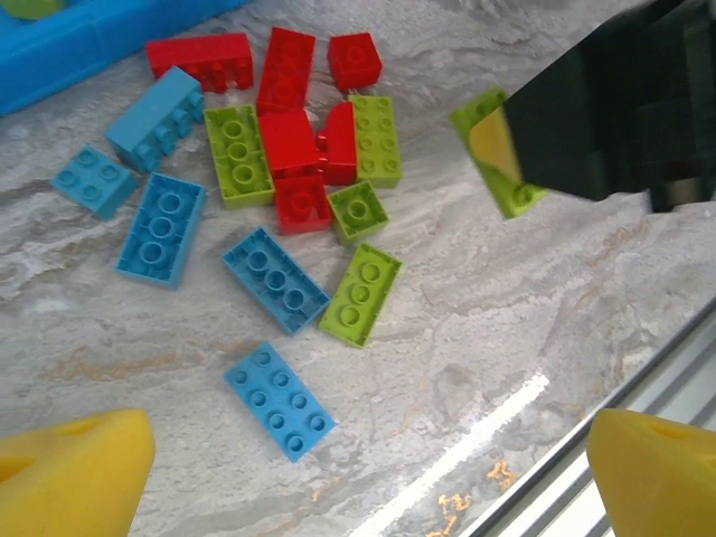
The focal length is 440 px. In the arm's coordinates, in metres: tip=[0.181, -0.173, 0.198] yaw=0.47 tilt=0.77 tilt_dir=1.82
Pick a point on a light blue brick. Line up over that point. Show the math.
Light blue brick: at (281, 401)
Going straight down, the gripper lands at: (309, 415)
Error right in the picture ≈ -0.016 m
Error up in the picture ≈ 0.008 m
Picture right, in the arm's axes = (cos(yaw), sin(yaw)) = (cos(0.47), sin(0.47)) = (0.892, 0.453)
Picture up, in the arm's axes = (-sin(yaw), cos(yaw)) = (-0.453, 0.892)
Move = error right × picture right + error up × picture up = -0.016 × (0.892, 0.453) + 0.008 × (-0.453, 0.892) = (-0.018, 0.000) m
Target = tip + move = (0.181, -0.173) + (-0.018, 0.000) = (0.163, -0.173) m
Length of the move = √((-0.018)² + 0.000²) = 0.018 m
Lined up to begin with (within 0.02 m)? 0.018 < 0.02, so yes
